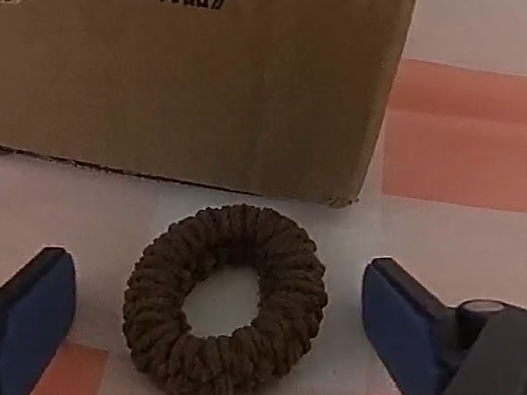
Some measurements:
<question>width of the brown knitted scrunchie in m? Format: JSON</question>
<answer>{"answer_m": 0.044}</answer>
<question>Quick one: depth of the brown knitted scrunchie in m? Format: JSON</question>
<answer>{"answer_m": 0.139}</answer>
